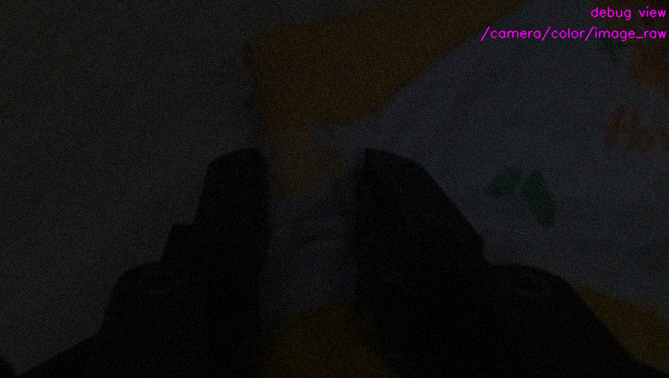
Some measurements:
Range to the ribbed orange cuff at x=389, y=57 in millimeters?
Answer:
105
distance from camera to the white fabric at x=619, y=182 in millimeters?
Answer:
106
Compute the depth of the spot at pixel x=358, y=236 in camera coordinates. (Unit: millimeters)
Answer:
86
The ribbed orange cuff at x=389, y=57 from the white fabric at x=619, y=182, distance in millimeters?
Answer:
47
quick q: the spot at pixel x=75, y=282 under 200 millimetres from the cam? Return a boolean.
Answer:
true
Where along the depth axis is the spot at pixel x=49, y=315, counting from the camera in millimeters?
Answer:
101
